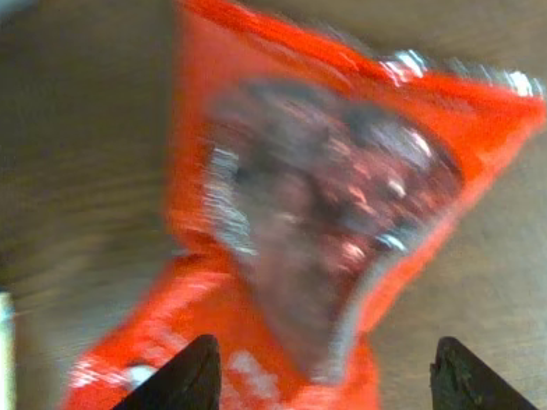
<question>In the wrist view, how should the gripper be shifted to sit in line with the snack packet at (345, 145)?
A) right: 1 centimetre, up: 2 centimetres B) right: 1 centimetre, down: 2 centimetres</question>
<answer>A)</answer>
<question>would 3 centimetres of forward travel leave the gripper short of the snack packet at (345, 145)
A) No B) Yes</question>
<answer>B)</answer>
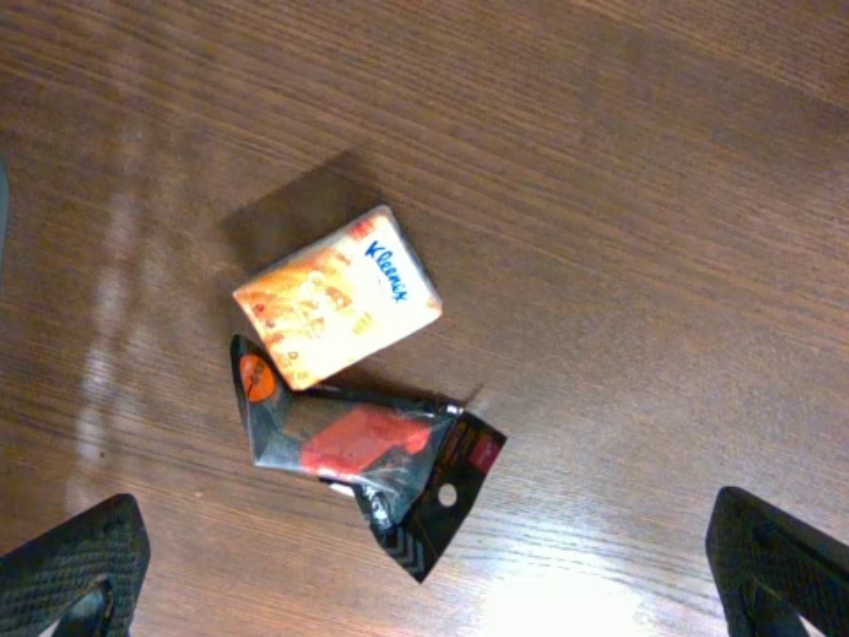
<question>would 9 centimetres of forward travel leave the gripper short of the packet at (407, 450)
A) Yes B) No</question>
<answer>A)</answer>
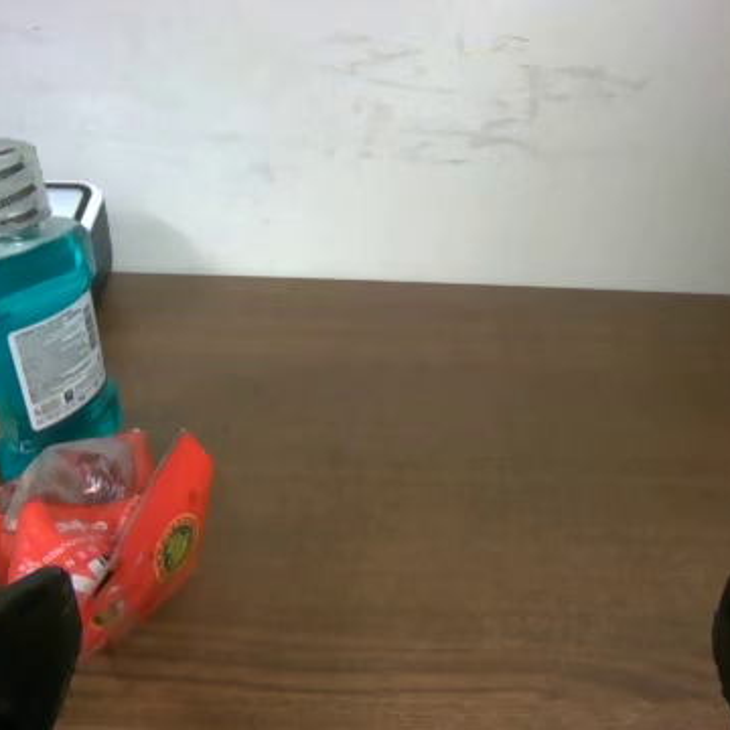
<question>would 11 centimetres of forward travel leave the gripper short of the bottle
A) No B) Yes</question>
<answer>B)</answer>
